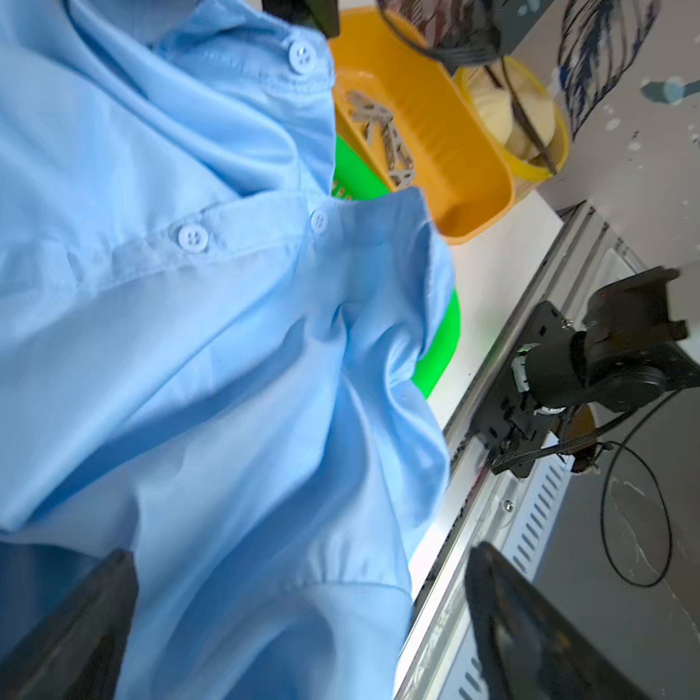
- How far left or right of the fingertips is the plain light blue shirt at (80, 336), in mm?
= left: 75
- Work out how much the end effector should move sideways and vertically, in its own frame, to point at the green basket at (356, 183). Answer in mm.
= right: 46, then up: 56
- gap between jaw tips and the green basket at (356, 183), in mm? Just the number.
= 251
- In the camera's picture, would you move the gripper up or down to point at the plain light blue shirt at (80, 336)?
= up
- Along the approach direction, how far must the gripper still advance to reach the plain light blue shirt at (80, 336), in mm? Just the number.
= 63
